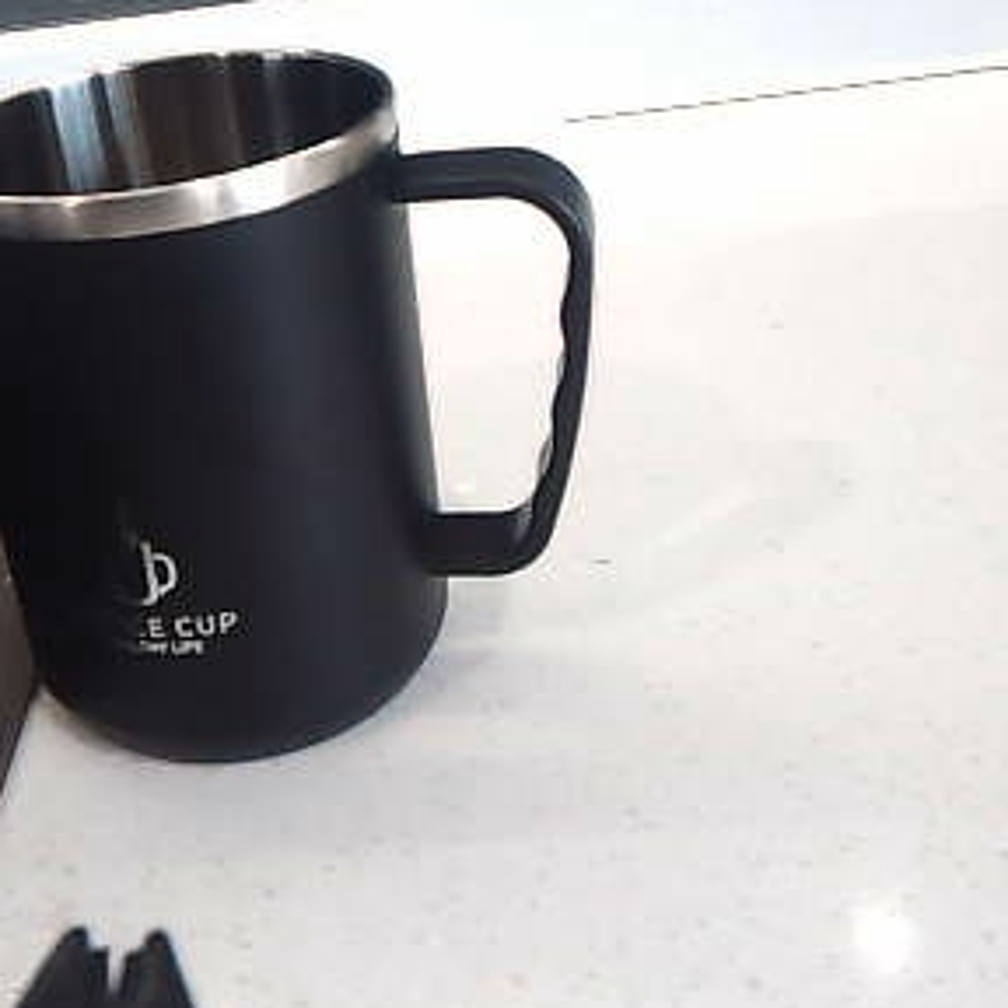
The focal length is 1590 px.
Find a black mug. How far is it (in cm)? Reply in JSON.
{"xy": [201, 439], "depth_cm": 25.2}
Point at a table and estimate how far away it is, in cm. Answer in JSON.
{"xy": [953, 701], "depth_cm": 27.5}
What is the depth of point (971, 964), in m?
0.225
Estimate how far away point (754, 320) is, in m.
0.424
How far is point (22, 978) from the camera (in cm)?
24.6
